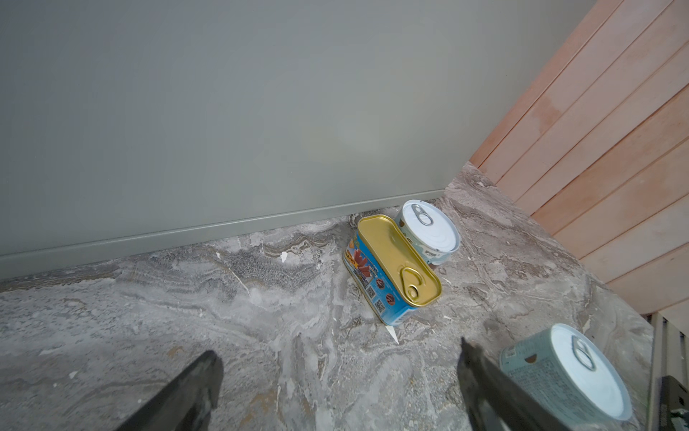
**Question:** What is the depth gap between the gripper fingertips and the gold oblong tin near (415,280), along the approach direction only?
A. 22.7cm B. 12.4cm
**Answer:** B

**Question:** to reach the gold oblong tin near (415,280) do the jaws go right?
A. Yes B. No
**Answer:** A

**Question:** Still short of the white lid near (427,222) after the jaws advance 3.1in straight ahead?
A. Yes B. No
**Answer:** A

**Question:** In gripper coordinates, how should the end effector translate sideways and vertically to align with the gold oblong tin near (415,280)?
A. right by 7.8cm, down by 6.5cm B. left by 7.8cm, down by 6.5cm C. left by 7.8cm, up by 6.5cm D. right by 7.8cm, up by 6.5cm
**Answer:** A

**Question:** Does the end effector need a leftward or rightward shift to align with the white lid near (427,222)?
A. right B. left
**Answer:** A

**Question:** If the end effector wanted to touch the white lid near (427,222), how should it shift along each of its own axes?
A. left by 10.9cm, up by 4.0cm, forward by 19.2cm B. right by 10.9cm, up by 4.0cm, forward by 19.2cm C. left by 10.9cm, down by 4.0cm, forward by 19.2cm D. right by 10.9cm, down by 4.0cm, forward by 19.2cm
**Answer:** D

